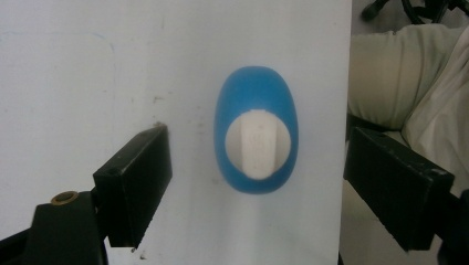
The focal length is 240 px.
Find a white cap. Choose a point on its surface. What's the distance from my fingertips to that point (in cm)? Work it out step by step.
Where the fingertips would meet: at (255, 148), depth ≈ 11.4 cm
White cap: at (258, 140), depth ≈ 11.3 cm
Forward = object depth − fingertip depth = 11.3 − 11.4 = -0.1 cm
Right of the fingertips ≈ 0.1 cm
Down from the fingertips ≈ -0.4 cm
Distance = √(forward² + right² + down²) = √((-0.1)² + 0.1² + (-0.4)²) = 0.4 cm
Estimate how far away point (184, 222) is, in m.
0.315
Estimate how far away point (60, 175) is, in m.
0.321
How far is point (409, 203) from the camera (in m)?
0.071
